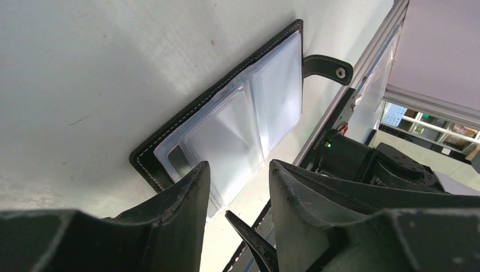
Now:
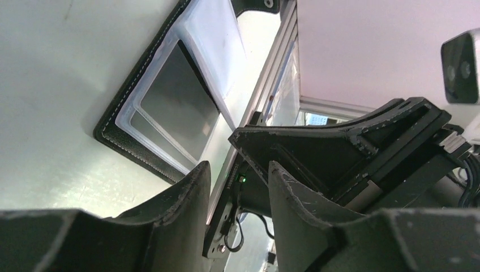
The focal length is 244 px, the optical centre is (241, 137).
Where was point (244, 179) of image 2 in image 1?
[329, 145]
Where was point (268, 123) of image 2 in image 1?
[356, 101]
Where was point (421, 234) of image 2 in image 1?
on the gripper
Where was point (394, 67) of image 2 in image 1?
out of view
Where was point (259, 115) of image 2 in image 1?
[352, 92]
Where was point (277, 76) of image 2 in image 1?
[375, 58]
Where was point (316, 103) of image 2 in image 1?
[403, 94]
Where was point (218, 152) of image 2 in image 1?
[316, 115]
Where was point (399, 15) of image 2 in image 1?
out of view
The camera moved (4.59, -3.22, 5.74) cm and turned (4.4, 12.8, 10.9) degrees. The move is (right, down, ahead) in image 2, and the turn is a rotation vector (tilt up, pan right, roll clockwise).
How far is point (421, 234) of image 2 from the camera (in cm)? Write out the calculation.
Match in image 1: it moves with the camera, so can't triangulate
Estimated depth ≈ 3.1 cm
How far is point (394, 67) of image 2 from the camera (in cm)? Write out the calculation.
Match in image 1: out of view, so can't triangulate
Estimated depth ≈ 46.0 cm
